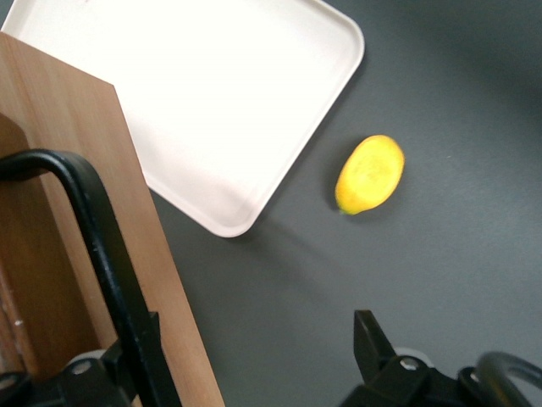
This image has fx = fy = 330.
the handle at (102, 255) camera depth: 4 inches
the spot at (369, 116) depth from viewpoint: 14 inches
farther one between the spot at (166, 209) and the spot at (351, 19): the spot at (166, 209)
measured depth of the spot at (475, 349): 14 inches
the spot at (235, 307) depth value: 15 inches
depth of the spot at (298, 92): 14 inches
